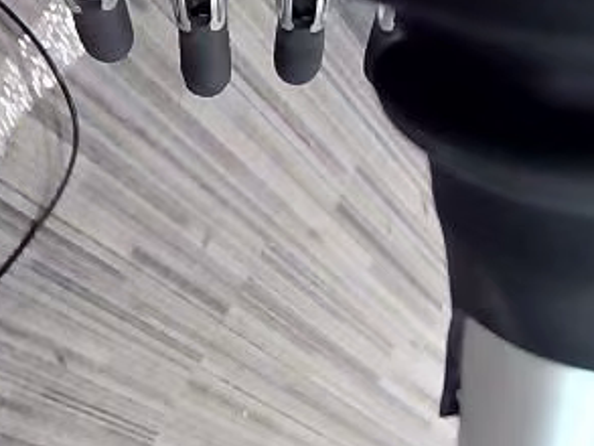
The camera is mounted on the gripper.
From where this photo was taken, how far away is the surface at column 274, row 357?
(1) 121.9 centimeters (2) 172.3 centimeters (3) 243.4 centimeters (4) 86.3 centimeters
4
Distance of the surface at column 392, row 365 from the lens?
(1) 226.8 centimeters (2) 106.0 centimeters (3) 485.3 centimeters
2
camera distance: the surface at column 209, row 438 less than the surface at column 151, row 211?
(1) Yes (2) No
2
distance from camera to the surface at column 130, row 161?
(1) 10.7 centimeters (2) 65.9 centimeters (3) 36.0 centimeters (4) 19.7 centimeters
2
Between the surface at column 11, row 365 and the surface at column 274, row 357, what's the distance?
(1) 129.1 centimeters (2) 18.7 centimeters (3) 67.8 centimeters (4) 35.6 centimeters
4
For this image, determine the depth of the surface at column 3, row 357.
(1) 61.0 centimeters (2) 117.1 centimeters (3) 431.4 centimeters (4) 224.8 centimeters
1
